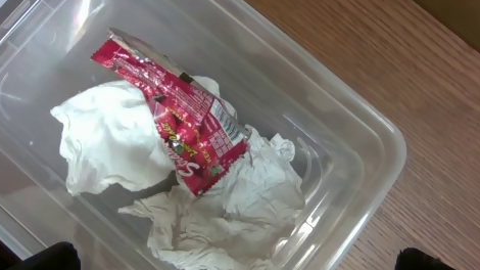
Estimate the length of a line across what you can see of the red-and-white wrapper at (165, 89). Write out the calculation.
Real span ≈ 12.9 cm
Opposite edges: (122, 32), (227, 172)
Span in pixels = √((227 − 122)² + (172 − 32)²) = 175 px
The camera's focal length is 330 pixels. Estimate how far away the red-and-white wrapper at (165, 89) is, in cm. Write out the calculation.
Depth = focal length × real span ÷ span in pixels = 330 × 12.9 ÷ 175 = 24.3 cm
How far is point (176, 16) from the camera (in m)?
0.296
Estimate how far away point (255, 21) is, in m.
0.191
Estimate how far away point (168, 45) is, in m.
0.296
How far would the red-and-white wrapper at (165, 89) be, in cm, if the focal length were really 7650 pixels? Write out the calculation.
Depth = focal length × real span ÷ span in pixels = 7650 × 12.9 ÷ 175 = 563.9 cm
